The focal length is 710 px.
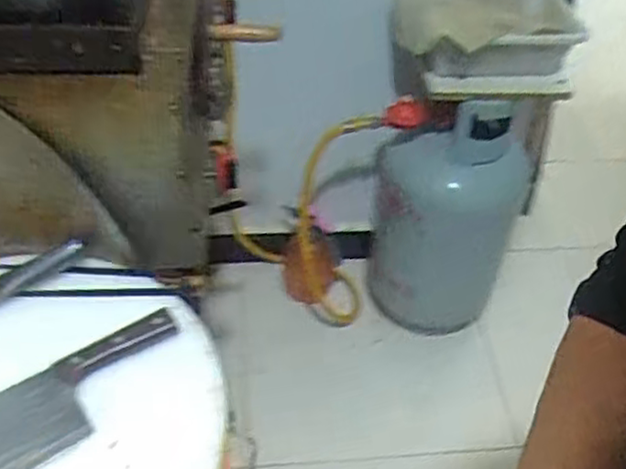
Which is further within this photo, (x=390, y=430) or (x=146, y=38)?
(x=390, y=430)

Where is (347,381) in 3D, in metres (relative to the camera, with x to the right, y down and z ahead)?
(0.088, 0.368, 1.781)

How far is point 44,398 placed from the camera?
0.66m

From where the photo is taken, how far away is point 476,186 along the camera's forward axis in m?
1.62

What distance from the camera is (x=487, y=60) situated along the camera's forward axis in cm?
147.3

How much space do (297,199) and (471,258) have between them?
0.57 metres

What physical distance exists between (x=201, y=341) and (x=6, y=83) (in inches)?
12.17

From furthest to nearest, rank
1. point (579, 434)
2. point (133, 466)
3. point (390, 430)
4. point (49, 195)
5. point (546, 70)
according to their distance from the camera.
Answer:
point (390, 430) > point (546, 70) > point (49, 195) > point (133, 466) > point (579, 434)

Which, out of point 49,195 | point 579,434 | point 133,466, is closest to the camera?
point 579,434

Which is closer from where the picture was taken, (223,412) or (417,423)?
(223,412)

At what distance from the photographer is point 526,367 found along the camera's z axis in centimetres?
201.7

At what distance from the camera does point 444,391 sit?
6.181ft

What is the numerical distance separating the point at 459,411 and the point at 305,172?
769mm

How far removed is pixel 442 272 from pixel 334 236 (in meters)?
0.35

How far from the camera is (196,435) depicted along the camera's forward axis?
0.65 metres

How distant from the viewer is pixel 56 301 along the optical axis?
29.93 inches

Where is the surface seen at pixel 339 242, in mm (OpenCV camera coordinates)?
(74, 22, 1969)

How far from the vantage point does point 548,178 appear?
246.1 cm

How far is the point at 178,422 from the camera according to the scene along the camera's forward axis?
2.151ft

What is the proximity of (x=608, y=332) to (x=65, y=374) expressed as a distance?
1.575ft

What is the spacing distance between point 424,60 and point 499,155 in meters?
0.33

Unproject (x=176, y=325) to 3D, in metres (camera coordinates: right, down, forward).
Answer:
(-0.135, 0.091, 0.714)

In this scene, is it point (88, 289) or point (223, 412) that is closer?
point (223, 412)
